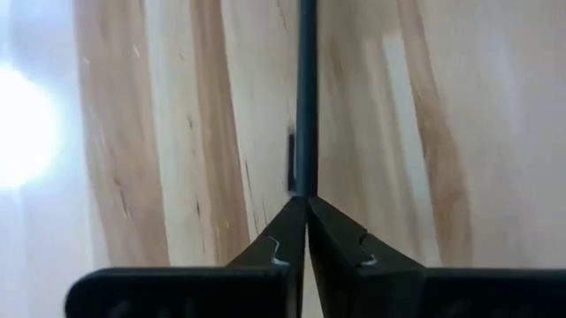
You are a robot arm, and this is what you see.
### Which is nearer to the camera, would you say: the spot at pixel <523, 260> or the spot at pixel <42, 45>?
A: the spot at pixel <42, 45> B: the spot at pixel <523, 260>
B

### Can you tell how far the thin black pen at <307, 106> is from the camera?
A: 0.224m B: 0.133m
B

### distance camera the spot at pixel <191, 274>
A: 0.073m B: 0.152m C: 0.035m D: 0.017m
C

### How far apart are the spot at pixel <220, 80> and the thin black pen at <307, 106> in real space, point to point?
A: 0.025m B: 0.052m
B

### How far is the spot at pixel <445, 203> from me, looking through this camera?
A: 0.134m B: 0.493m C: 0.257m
A

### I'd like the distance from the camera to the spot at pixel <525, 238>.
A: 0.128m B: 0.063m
A

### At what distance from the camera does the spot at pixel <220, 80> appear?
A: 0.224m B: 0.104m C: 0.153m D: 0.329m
C

